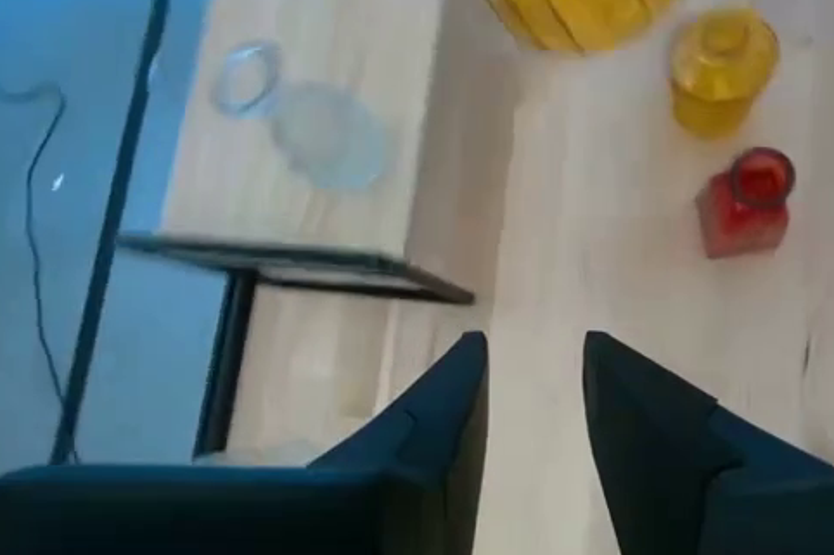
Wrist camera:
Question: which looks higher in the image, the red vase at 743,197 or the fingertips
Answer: The red vase at 743,197

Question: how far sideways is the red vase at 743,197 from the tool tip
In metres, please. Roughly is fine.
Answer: Right by 0.15 m

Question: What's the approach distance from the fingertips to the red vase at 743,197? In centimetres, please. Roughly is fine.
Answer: Approximately 23 cm

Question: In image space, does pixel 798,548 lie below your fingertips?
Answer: Yes

